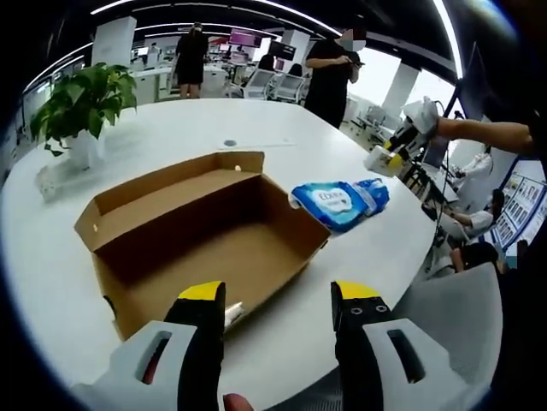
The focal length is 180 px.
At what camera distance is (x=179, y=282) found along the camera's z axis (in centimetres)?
21.8

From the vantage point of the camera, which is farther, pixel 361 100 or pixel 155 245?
pixel 361 100

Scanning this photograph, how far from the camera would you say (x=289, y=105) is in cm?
108.6

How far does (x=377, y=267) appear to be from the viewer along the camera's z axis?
0.335m

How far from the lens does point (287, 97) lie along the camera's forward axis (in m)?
2.954

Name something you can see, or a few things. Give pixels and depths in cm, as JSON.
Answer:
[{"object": "small round grommet", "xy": [228, 144], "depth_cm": 52.3}]

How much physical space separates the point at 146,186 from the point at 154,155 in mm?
177

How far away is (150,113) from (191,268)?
768mm

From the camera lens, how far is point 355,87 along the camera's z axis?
13.794ft

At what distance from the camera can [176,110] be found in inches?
25.82

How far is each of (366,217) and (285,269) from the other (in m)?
0.285

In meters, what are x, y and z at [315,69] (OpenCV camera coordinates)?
(0.319, -1.206, 1.275)

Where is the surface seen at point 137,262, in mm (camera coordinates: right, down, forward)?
(-208, 84, 191)

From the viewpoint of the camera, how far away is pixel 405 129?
1.104 ft

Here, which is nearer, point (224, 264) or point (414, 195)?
point (224, 264)

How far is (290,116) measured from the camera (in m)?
0.899

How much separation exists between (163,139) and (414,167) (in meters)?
1.165
